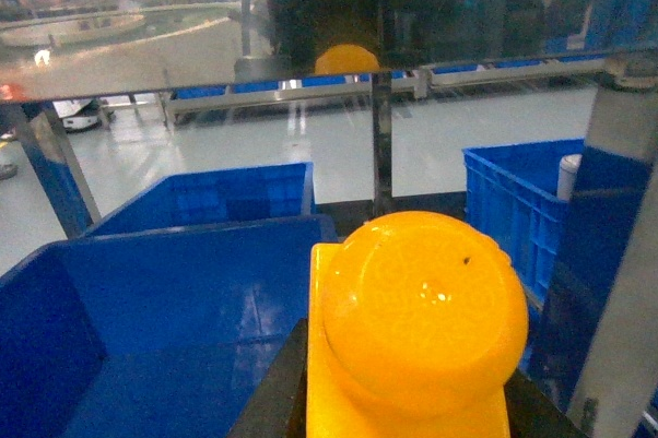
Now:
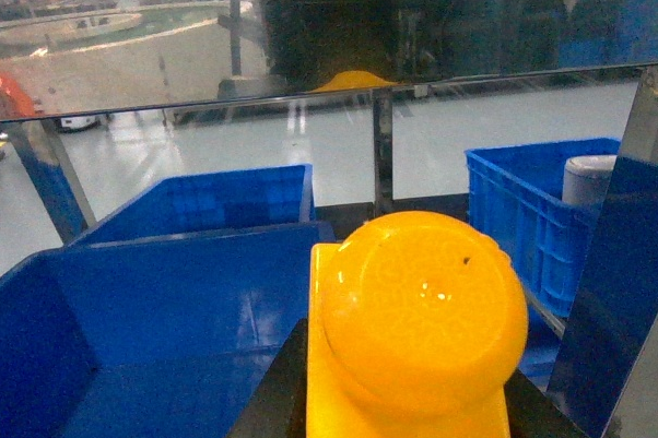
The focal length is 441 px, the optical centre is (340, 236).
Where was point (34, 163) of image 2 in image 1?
[41, 159]
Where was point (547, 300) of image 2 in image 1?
[540, 293]
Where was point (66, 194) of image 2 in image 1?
[71, 191]
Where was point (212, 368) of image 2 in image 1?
[216, 357]
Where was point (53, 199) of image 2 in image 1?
[58, 195]
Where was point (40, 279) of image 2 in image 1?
[50, 269]
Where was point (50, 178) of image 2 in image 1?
[57, 175]
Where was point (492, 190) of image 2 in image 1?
[488, 188]
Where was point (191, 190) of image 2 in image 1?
[194, 187]
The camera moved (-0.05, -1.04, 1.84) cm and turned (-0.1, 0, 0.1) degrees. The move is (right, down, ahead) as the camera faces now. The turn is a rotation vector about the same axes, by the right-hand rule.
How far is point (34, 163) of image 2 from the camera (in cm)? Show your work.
Match in image 1: (41, 159)
Lens distortion: small
With the camera's turn undone = (41, 159) rotated by (0.1, 0, -0.1) degrees = (41, 159)
Parallax in x = 41 - 34 = 7 px, too small to triangulate
Depth by eye: about 87.3 cm
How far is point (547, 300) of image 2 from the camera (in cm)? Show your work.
Match in image 1: (540, 293)
Lens distortion: small
With the camera's turn undone = (540, 293) rotated by (0.1, 0, -0.1) degrees = (540, 292)
Parallax in y = 292 - 300 = -8 px, too small to triangulate
Depth by eye: about 63.5 cm
